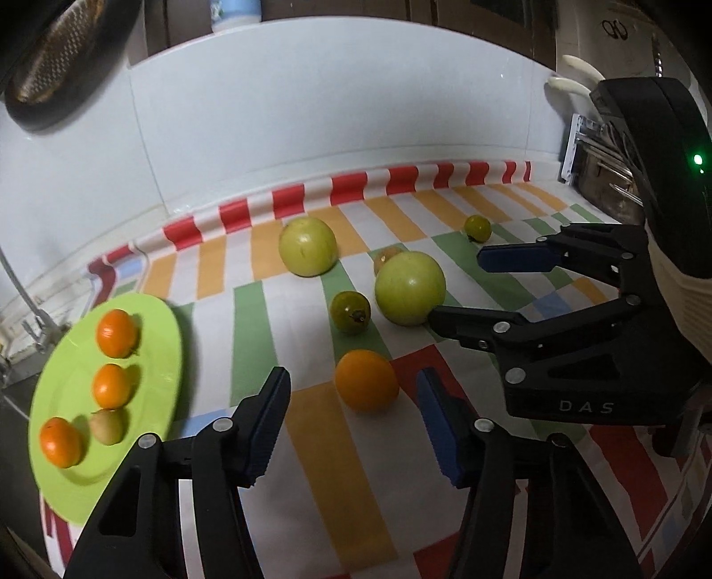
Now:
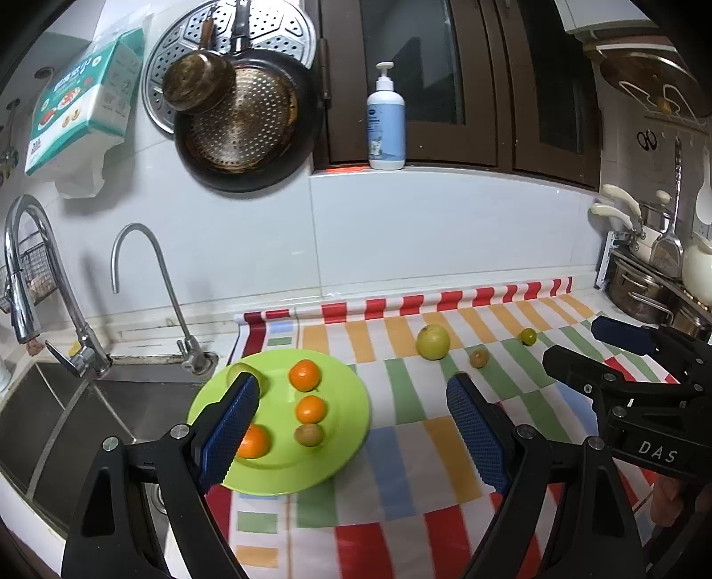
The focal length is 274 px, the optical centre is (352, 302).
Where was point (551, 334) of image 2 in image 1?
[511, 227]
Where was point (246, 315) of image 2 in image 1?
[89, 266]
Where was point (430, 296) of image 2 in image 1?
[314, 184]
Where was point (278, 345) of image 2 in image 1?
[120, 295]
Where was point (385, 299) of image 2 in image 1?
[246, 199]
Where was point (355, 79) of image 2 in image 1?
out of view
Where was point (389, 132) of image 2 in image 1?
out of view
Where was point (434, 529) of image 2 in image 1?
out of view
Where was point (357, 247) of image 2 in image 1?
[197, 137]
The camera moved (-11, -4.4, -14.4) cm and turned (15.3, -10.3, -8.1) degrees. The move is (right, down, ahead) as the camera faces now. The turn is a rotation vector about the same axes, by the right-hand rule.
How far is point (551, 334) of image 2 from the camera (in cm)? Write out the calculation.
In image 1: (511, 227)
Lens distortion: too large to triangulate
Estimated depth ~ 39.4 cm
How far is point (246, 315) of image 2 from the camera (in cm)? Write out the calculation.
In image 1: (89, 266)
Lens distortion: too large to triangulate
Estimated depth ~ 44.6 cm
